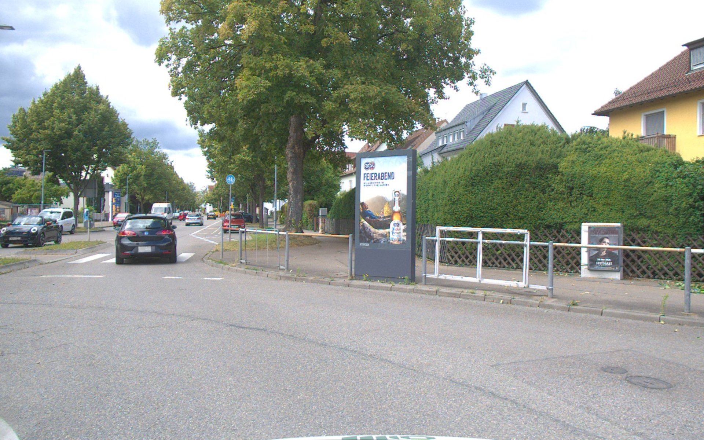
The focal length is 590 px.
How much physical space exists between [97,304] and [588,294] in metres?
8.31

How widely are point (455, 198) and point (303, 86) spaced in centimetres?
821

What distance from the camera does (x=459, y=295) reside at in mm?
10651

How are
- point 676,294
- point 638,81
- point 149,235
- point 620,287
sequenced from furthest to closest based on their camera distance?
1. point 638,81
2. point 149,235
3. point 620,287
4. point 676,294

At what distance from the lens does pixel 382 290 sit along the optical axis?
37.7ft

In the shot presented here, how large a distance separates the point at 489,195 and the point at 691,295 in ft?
16.4

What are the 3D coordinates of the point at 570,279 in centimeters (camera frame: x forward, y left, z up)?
(1213, -436, -124)

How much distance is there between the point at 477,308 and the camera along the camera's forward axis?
30.6 ft

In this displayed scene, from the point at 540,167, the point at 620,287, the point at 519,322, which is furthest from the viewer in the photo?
the point at 540,167

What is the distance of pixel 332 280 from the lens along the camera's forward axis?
492 inches

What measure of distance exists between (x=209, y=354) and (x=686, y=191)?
32.4ft

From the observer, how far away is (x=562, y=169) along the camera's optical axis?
13.2 meters

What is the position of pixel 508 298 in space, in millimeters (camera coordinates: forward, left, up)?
(10022, -2546, -1326)

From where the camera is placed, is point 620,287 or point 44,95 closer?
point 620,287

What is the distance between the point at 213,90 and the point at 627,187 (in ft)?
58.7

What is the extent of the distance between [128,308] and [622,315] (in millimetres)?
7630

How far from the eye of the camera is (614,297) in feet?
31.9

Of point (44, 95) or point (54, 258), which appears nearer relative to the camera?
point (54, 258)

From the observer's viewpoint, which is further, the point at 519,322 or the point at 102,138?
the point at 102,138

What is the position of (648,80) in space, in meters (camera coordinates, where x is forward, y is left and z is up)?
(30.33, -14.89, 6.62)

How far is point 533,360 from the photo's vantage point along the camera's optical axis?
244 inches

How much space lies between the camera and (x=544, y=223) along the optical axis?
1356 cm

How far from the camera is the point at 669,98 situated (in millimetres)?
27658
